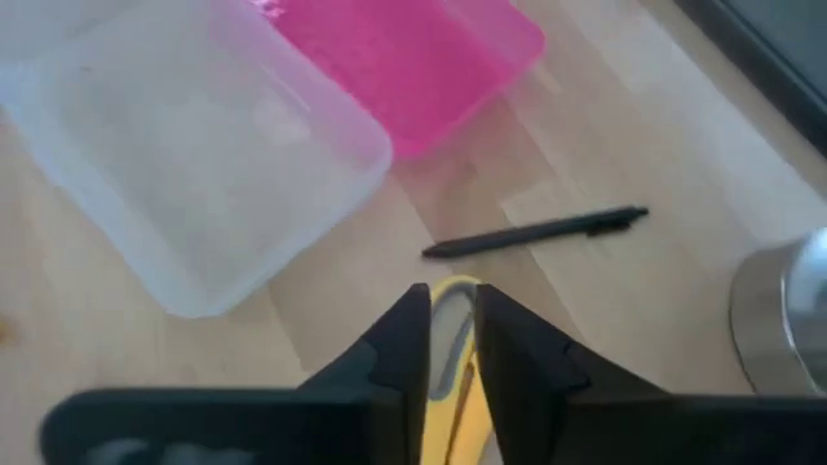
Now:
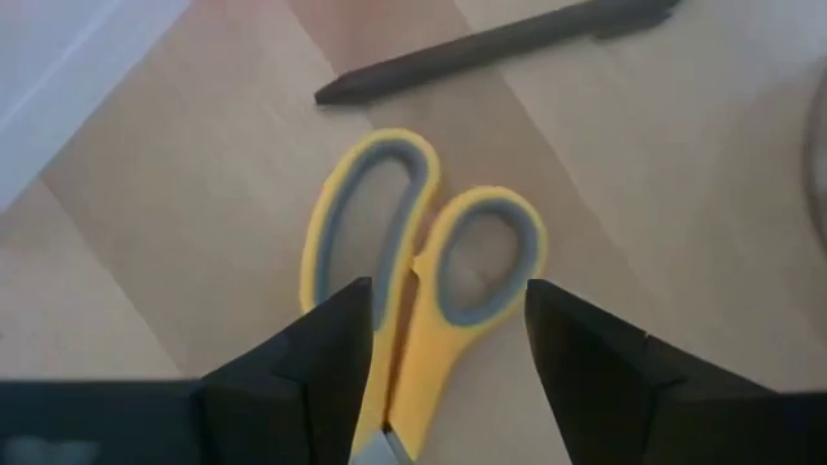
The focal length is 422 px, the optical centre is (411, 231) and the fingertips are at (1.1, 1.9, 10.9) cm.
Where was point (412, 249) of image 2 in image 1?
[472, 348]
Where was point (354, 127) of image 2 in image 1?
[442, 271]
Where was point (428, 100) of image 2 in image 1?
[486, 259]
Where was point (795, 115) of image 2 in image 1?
[720, 292]
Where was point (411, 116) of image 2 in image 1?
[475, 268]
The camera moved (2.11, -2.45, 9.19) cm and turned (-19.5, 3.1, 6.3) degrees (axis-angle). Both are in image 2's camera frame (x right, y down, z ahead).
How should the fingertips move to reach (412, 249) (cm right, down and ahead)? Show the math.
In image 1: (472, 348)
Lens distortion: small
With the camera's turn undone = (472, 348) rotated by (19.5, -3.1, -6.3) degrees = (451, 196)
Parallax in y = 196 - 249 = -53 px
Pixels from centre = 196 - 231 = -35 px
Depth = (focal length × move down - pixels from centre × move ahead) / parallax = (422 × (-2.45) - (-35) × 9.19) / (-53) = (-1033.9 - (-321.65)) / (-53) = -712.25 / (-53) = 13.4 cm
Right of the camera = (x - centre x) × depth / focal length = (412 - 411) × 13.4 / 422 = 0.0 cm
Down from the camera = (y - centre y) × depth / focal length = (249 - 231) × 13.4 / 422 = 0.6 cm
Offset = (right, down, depth) - fingertips = (0.0, 0.6, 13.4) - (1.1, 1.9, 10.9) = (-1.1, -1.3, 2.5) cm
Between the fingers? no
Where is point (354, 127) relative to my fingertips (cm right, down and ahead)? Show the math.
In image 1: (442, 271)
Lens distortion: small
With the camera's turn undone = (442, 271) rotated by (19.5, -3.1, -6.3) degrees = (416, 123)
Parallax in x = 416 - 354 = 62 px
Pixels from centre = 416 - 411 = 5 px
Depth = (focal length × move right - pixels from centre × move ahead) / parallax = (422 × 2.11 - 5 × 9.19) / 62 = (890.42 - 45.95) / 62 = 844.47 / 62 = 13.6 cm
Right of the camera = (x - centre x) × depth / focal length = (354 - 411) × 13.6 / 422 = -1.8 cm
Down from the camera = (y - centre y) × depth / focal length = (127 - 231) × 13.6 / 422 = -3.4 cm
Offset = (right, down, depth) - fingertips = (-1.8, -3.4, 13.6) - (1.1, 1.9, 10.9) = (-2.9, -5.3, 2.7) cm
Between the fingers? no
